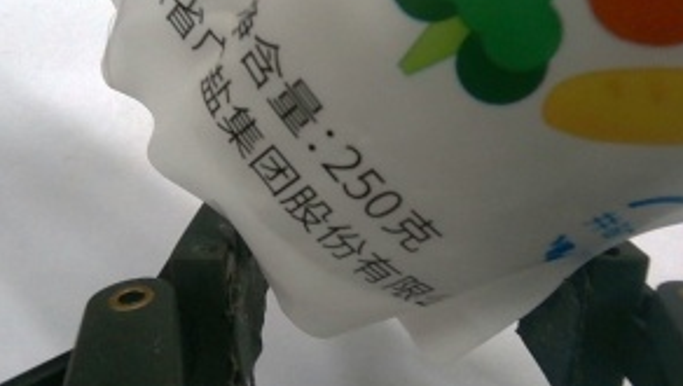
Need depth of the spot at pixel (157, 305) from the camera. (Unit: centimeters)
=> roughly 6.8 centimeters
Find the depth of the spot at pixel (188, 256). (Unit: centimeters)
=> roughly 7.3 centimeters
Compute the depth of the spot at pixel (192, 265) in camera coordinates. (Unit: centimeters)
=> roughly 7.3 centimeters
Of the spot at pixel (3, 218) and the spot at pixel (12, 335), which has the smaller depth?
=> the spot at pixel (12, 335)
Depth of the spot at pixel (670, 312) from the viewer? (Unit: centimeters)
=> roughly 6.5 centimeters
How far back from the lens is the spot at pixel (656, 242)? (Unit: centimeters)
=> roughly 16.2 centimeters
